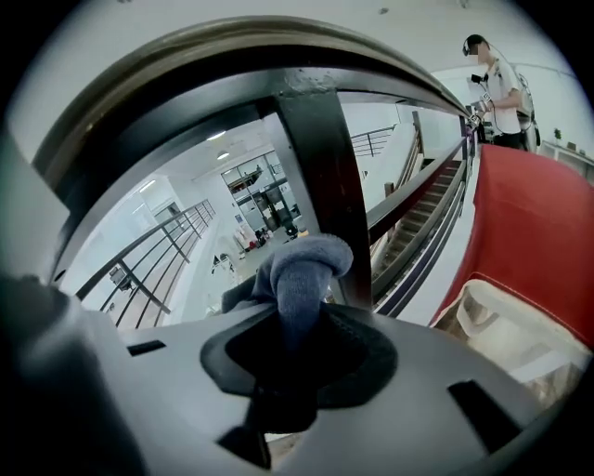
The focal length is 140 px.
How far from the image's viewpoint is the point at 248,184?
25.736 feet

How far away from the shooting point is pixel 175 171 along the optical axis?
4.002 m

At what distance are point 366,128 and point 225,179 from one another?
7334mm

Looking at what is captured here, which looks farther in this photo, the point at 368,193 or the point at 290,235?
the point at 290,235

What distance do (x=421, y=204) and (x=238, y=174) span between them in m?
8.493

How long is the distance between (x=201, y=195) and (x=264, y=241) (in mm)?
4434

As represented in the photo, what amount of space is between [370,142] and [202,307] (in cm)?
638.2

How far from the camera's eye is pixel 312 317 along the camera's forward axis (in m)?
0.102

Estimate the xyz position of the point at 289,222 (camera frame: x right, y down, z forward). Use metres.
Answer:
(-0.445, -0.611, 7.434)

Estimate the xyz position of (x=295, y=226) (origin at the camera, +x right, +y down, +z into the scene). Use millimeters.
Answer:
(-101, -424, 7650)

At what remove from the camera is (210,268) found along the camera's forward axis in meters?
2.754

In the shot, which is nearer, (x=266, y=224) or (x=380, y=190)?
(x=380, y=190)

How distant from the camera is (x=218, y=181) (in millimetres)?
6853

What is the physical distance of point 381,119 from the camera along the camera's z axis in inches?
139.08

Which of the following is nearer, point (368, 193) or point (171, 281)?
point (171, 281)

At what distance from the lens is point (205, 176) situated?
6.279 meters

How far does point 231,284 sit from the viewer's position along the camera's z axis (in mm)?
3965

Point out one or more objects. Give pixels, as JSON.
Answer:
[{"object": "rail", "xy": [233, 51]}, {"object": "person", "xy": [497, 79]}, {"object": "black baluster", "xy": [320, 178]}, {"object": "cloth", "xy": [302, 274]}]
